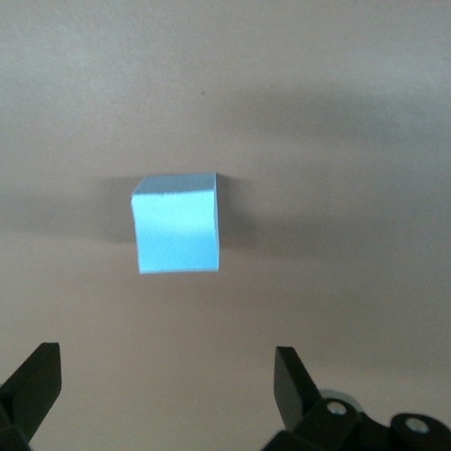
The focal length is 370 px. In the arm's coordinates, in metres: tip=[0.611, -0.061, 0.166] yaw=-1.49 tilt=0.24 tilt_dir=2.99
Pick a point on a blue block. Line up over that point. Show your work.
Blue block: at (178, 225)
Where the gripper would land: (184, 268)
Error right in the image ≈ -0.003 m
Error up in the image ≈ 0.032 m
Image right, in the arm's axes = (cos(yaw), sin(yaw)) = (cos(-1.49), sin(-1.49)) = (0.081, -0.997)
Image up, in the arm's axes = (-sin(yaw), cos(yaw)) = (0.997, 0.081)
Move = error right × image right + error up × image up = -0.003 × (0.081, -0.997) + 0.032 × (0.997, 0.081) = (0.032, 0.006) m
New position = tip + move = (0.611, -0.061) + (0.032, 0.006) = (0.643, -0.055) m
Length of the move = √(0.032² + 0.006²) = 0.033 m
Lined up before moving (within 0.02 m)? 0.033 ≥ 0.02, so no
